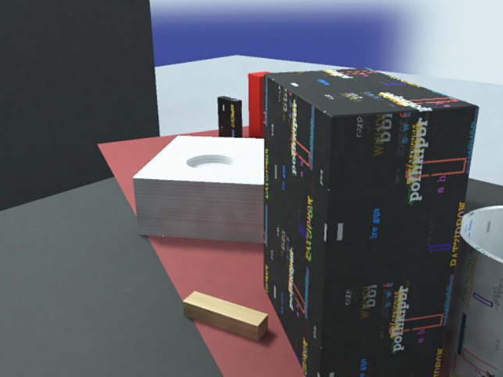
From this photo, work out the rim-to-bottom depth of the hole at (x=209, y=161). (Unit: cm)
1.0 cm.
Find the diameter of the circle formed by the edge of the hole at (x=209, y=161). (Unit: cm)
4.8 cm.
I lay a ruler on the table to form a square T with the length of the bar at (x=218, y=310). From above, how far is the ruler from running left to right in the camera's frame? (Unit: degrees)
61 degrees.
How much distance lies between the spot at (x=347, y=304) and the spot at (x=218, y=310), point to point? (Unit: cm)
11.7 cm.
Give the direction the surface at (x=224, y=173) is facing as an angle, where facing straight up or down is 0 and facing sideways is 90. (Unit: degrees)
0 degrees.
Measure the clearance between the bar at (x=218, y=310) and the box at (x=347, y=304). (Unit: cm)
1.0 cm.
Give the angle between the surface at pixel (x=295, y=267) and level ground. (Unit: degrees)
90 degrees.
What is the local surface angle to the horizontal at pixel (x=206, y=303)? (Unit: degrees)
0 degrees.
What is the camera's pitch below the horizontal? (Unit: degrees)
22 degrees.
